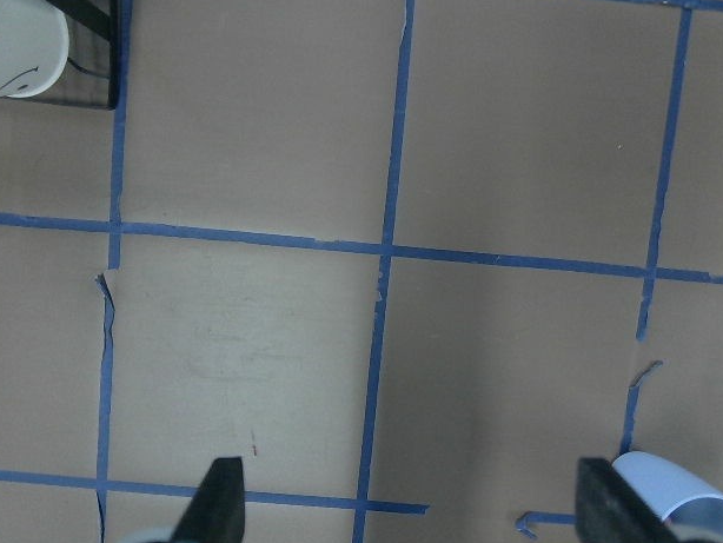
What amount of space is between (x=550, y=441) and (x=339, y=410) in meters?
0.199

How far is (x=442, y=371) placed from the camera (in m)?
0.501

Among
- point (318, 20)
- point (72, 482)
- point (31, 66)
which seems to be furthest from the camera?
point (72, 482)

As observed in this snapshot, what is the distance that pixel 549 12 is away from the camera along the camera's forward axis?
1.558ft

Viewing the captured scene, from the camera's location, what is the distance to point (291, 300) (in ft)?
1.619

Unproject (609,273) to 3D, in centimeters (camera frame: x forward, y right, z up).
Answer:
(49.5, 22.5, -0.2)

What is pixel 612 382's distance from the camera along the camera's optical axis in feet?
1.654

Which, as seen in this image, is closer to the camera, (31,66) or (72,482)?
(31,66)

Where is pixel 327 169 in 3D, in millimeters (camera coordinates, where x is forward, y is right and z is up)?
(484, -30, 91)

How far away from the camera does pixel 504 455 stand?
508 millimetres

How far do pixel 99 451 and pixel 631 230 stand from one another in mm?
526

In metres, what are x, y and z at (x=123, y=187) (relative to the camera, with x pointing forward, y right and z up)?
(0.482, -0.210, 0.074)

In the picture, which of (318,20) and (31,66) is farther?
(318,20)

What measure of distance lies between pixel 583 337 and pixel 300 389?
0.865 ft

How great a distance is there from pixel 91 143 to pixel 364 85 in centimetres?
24.4

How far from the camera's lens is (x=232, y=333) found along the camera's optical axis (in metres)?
0.495

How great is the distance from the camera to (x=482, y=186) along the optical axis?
48.7 cm

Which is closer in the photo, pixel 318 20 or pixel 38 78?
pixel 38 78

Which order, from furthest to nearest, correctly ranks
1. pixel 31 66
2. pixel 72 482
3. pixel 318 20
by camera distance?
1. pixel 72 482
2. pixel 318 20
3. pixel 31 66

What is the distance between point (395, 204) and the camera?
48.7 centimetres

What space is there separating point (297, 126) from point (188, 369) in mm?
239

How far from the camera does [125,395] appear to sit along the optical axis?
498 millimetres

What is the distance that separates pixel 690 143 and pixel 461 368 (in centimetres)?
28.7
